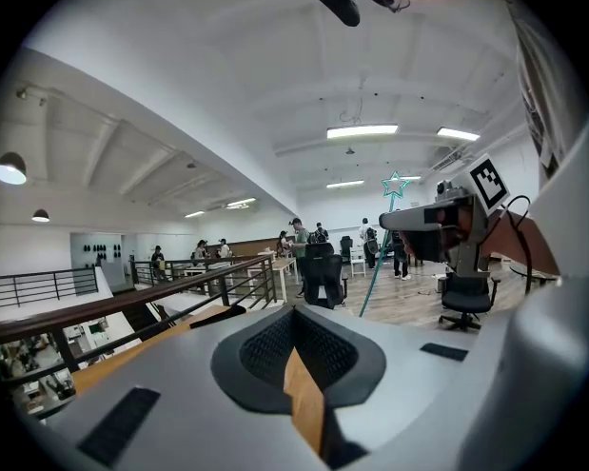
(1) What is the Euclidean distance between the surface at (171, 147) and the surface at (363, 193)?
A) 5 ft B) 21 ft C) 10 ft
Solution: B
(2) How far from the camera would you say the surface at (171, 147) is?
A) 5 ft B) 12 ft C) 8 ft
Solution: C
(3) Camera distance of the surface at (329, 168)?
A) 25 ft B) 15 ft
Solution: B
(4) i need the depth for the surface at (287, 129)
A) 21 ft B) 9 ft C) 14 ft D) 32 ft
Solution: B
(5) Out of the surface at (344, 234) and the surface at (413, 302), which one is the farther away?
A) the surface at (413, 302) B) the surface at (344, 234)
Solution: B
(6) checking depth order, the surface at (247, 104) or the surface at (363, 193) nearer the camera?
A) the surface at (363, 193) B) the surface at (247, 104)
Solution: B
